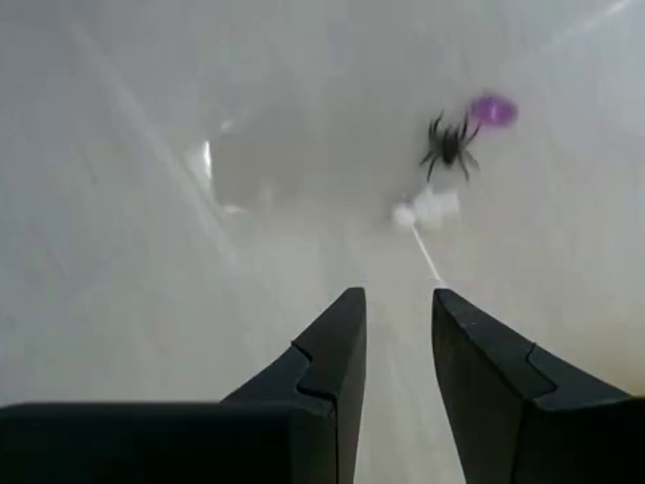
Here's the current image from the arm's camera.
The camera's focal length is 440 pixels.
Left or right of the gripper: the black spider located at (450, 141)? Right
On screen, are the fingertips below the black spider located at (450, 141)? Yes
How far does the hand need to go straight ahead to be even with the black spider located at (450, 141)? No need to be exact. 12cm
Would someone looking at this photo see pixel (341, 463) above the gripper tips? No
